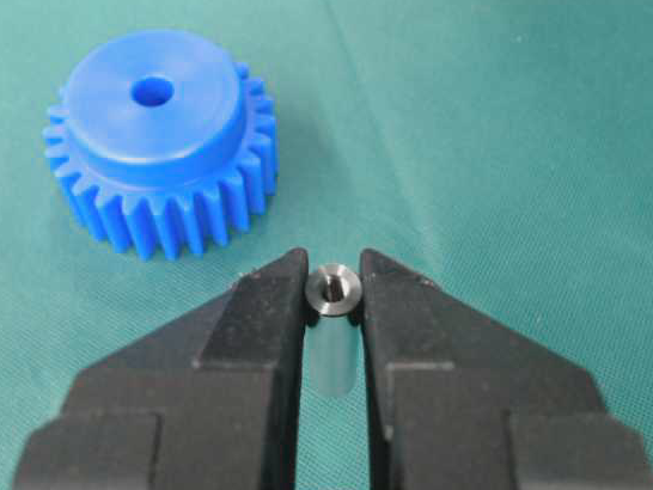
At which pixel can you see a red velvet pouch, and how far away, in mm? red velvet pouch not found
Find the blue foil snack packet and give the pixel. no blue foil snack packet in this image
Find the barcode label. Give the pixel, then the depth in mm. not in frame
